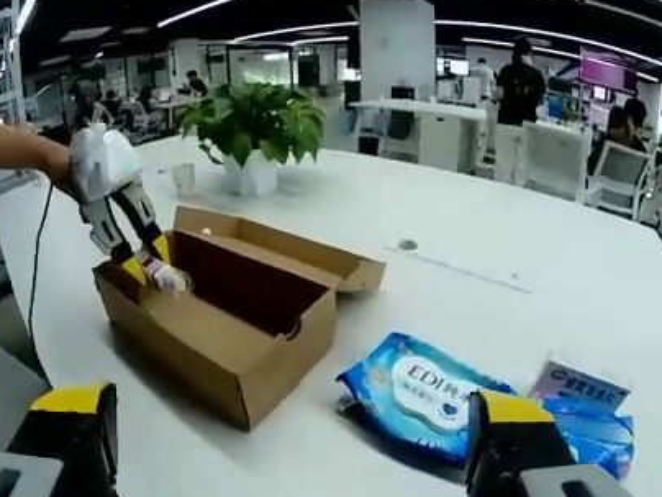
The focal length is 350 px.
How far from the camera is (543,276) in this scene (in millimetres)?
552

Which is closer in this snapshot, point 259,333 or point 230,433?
point 230,433

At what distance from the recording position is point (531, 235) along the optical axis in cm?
69.9

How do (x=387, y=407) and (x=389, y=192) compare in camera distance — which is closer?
(x=387, y=407)

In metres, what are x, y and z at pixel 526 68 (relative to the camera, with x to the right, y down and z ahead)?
(1.646, -1.413, 2.215)

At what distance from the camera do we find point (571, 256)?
0.610m

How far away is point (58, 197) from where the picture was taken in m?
0.920

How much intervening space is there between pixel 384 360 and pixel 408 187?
0.688m

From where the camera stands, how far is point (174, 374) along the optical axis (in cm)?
34.1

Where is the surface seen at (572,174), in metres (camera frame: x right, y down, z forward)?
(1.526, -0.425, 1.746)

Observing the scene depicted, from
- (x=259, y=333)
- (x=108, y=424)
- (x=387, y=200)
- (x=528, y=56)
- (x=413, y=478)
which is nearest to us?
(x=108, y=424)

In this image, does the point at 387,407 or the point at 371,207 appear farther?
the point at 371,207

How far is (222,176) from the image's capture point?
1046 mm

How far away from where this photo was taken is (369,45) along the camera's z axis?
496.7 centimetres

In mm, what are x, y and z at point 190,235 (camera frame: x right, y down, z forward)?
(-207, -18, 484)

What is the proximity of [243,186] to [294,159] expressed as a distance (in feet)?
1.302

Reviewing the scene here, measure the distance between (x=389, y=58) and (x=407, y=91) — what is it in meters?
0.651

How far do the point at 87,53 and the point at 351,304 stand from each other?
6.666 metres

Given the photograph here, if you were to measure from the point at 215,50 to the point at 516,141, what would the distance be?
518.6 centimetres

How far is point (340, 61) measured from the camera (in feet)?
17.791

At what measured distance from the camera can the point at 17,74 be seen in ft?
3.879

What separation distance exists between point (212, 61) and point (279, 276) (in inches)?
243.31

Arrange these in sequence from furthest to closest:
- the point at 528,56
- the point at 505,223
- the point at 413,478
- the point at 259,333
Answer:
the point at 528,56 > the point at 505,223 > the point at 259,333 > the point at 413,478
